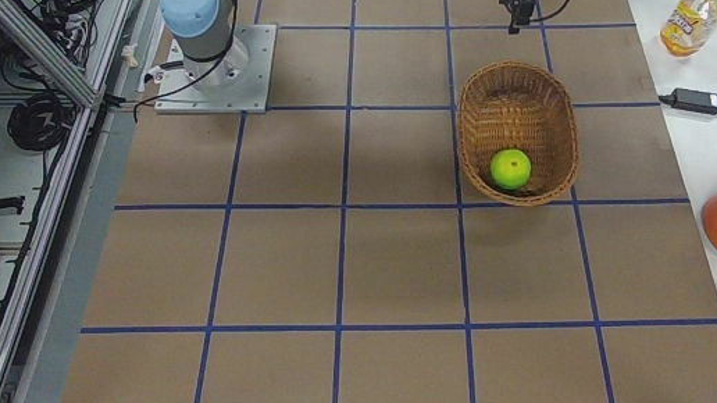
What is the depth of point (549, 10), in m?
1.320
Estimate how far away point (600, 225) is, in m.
1.034
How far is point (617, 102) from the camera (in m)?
1.181
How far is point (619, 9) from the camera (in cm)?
132.4
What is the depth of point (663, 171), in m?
1.091
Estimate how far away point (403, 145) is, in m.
1.131
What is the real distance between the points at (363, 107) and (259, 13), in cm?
40.1
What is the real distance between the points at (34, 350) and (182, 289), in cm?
114.1
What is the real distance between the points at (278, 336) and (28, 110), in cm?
160.6
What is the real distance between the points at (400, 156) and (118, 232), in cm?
59.5
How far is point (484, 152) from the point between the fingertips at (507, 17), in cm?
28.8
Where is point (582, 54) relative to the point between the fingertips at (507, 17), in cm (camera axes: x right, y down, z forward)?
22.3, 5.1, 18.2
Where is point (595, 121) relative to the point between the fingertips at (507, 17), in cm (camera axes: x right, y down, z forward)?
21.5, 21.6, 8.4
